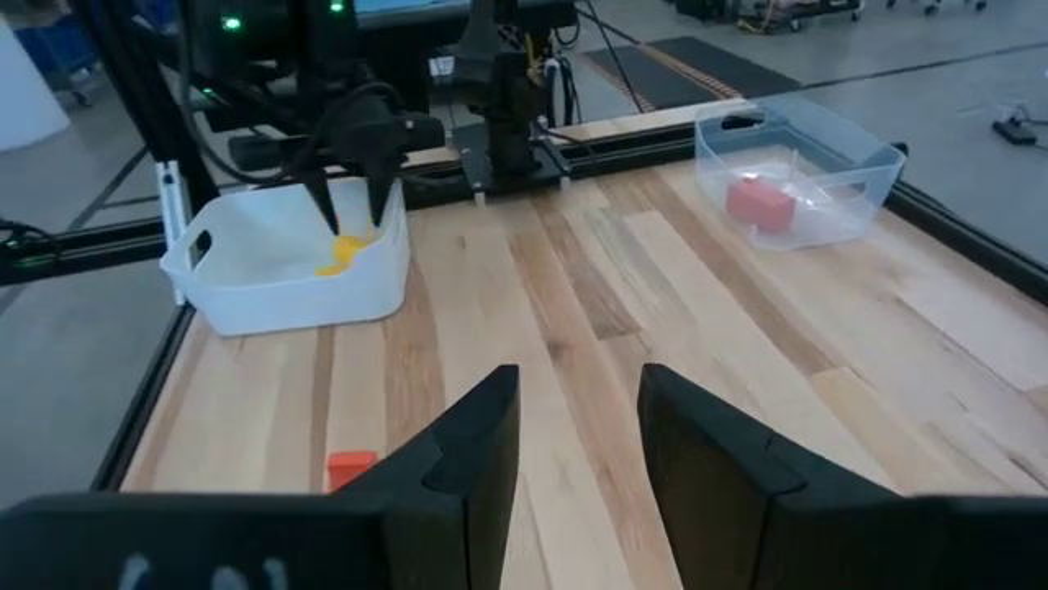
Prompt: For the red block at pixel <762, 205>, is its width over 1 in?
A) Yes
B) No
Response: A

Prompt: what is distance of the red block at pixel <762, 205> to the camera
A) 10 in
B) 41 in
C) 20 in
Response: C

